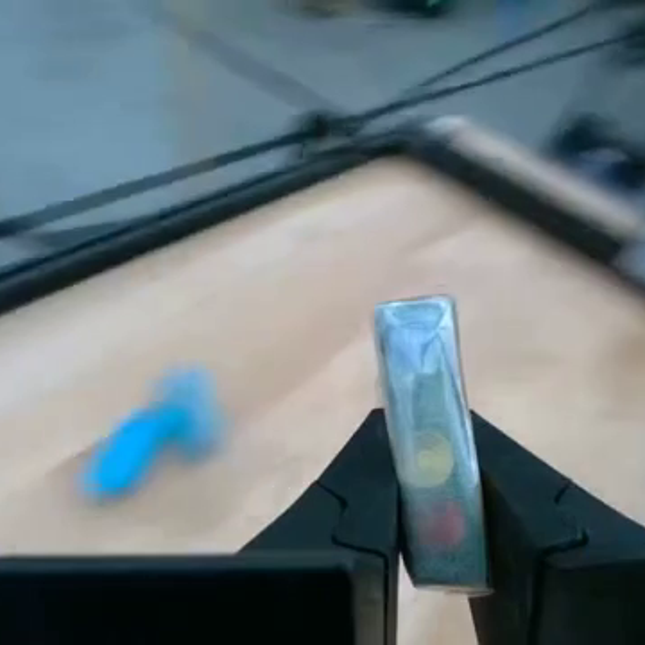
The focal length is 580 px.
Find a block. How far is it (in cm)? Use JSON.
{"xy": [423, 439], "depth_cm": 7.9}
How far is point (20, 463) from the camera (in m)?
0.291
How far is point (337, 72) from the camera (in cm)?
332.5
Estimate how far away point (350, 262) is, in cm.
49.4
